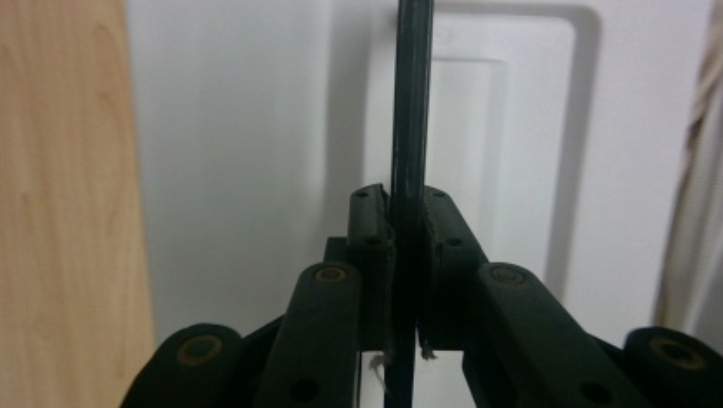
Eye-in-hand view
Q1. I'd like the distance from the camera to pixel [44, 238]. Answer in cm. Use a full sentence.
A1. Pixel [44, 238] sits 26.8 cm from the camera.

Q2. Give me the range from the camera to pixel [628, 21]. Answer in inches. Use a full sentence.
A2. From where the picture was taken, pixel [628, 21] is about 4.3 in away.

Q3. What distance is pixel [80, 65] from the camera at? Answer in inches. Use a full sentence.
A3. Along the camera's viewing axis, pixel [80, 65] is 9.7 in out.

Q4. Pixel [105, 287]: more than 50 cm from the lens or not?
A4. no

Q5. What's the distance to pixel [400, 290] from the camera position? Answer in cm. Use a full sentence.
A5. Along the camera's viewing axis, pixel [400, 290] is 8.9 cm out.

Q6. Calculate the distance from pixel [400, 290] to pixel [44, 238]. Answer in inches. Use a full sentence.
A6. The distance separating pixel [400, 290] and pixel [44, 238] is roughly 11.7 in.

